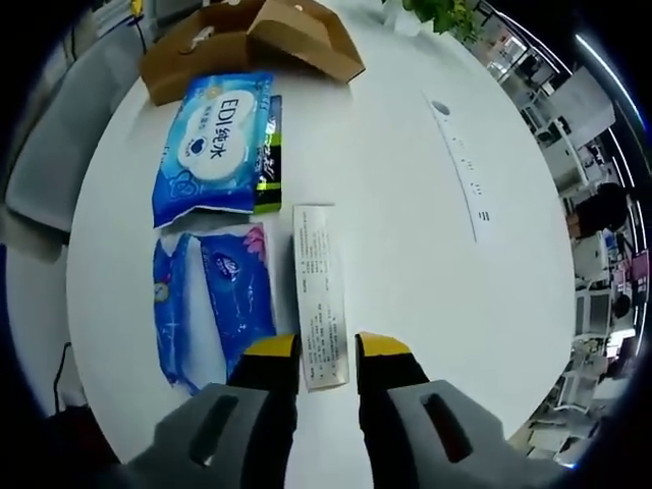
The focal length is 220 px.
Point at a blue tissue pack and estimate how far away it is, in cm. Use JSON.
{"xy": [220, 305], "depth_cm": 11.4}
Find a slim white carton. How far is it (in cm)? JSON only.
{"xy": [316, 296], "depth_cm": 12.1}
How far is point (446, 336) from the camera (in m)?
0.195
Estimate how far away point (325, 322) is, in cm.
11.9
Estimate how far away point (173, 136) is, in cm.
16.2
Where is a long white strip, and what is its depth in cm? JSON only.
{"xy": [459, 168], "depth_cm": 26.0}
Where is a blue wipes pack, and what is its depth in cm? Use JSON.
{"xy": [216, 149], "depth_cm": 16.0}
